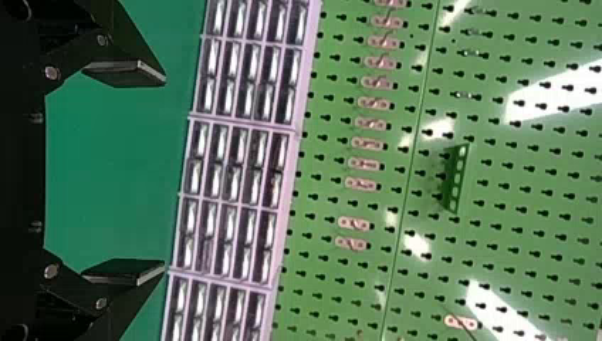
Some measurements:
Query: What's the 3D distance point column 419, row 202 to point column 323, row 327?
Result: 396 millimeters
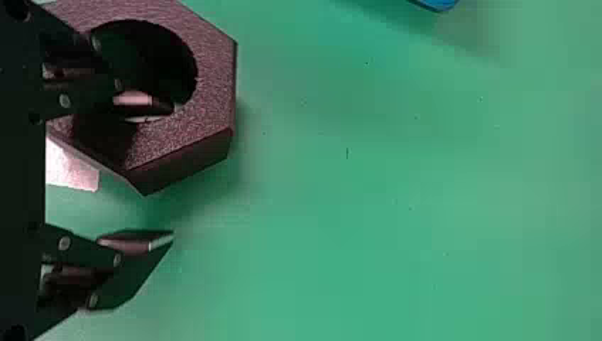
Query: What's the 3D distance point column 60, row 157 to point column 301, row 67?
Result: 157 millimeters
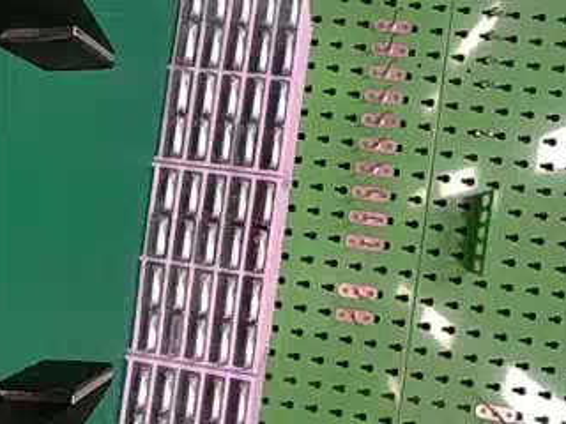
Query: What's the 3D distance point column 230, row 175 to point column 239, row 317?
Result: 233 millimeters
